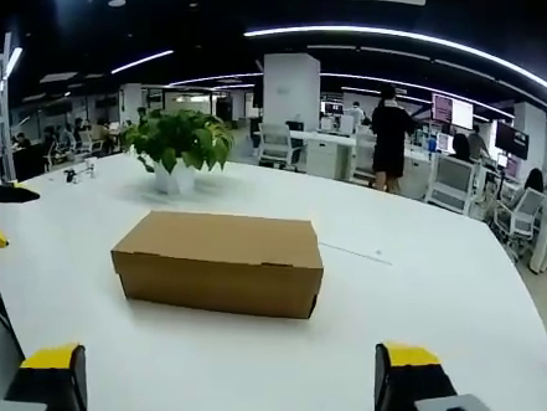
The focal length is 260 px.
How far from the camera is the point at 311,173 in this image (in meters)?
3.347

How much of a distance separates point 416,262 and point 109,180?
1.188 metres

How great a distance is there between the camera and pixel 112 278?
1.268ft

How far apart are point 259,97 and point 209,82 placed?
1271 millimetres

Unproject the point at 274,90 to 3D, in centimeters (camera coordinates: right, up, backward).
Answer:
(10.8, 262.6, -555.8)

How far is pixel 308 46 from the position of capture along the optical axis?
4890 mm

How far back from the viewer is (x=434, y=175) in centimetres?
221.1

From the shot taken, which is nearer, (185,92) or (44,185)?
(44,185)

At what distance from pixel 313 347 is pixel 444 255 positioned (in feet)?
1.568

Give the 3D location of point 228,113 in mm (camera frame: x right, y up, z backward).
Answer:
(-982, 2179, -5833)

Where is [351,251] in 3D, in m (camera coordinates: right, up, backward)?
(0.175, -0.097, -0.555)

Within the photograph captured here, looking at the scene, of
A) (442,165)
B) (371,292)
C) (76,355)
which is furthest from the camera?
(442,165)

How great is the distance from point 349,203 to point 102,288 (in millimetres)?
764

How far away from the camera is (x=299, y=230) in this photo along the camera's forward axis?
42.1 cm

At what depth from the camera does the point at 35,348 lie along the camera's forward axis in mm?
204

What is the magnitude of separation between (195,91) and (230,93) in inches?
33.18

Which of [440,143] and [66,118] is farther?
[66,118]

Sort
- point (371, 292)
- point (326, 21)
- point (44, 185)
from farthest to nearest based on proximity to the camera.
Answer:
point (326, 21) > point (44, 185) > point (371, 292)

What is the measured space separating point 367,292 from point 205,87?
635.8cm

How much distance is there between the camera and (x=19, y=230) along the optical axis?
0.508 m

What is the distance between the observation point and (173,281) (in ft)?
1.092

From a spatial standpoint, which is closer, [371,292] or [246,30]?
[371,292]

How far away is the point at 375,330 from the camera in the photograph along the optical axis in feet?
1.089
